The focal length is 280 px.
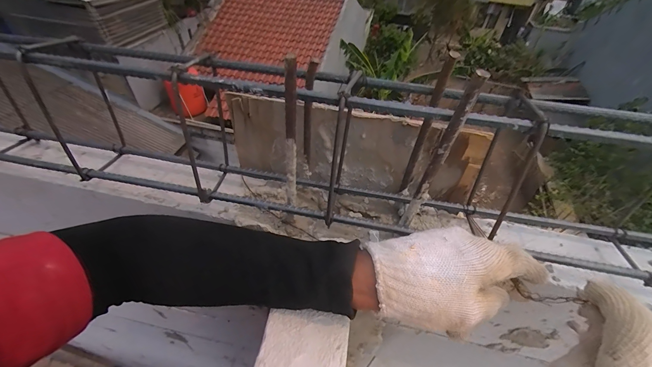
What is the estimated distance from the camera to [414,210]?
0.900 feet

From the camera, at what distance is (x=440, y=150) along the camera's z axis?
0.727 feet

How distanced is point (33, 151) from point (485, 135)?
58.4 cm

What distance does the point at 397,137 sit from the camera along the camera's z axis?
1.055 feet

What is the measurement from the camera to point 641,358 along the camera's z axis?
0.595ft

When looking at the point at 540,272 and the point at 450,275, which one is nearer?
the point at 450,275

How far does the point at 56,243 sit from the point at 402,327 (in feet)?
1.437

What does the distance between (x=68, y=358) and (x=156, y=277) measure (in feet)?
5.877

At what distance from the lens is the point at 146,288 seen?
0.890ft

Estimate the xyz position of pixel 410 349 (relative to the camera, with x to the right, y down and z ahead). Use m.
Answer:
(0.152, 0.299, 0.510)

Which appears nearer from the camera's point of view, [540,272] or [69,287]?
[69,287]

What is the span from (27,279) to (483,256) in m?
0.341

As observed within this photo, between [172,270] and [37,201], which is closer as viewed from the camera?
[172,270]

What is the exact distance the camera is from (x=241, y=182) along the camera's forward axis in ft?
1.245

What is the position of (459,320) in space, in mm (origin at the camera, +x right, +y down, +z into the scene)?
(102, 105, 217)

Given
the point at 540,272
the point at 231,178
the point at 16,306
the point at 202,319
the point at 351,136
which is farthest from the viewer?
the point at 202,319

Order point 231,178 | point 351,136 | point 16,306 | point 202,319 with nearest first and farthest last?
point 16,306
point 351,136
point 231,178
point 202,319

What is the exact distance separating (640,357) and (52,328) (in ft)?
1.320

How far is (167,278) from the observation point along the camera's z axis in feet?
0.890

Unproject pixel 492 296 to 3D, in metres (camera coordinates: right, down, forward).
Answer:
(0.141, 0.096, 0.240)

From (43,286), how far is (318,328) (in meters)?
0.213

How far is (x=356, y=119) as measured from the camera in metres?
0.315

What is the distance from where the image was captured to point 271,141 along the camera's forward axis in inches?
14.39
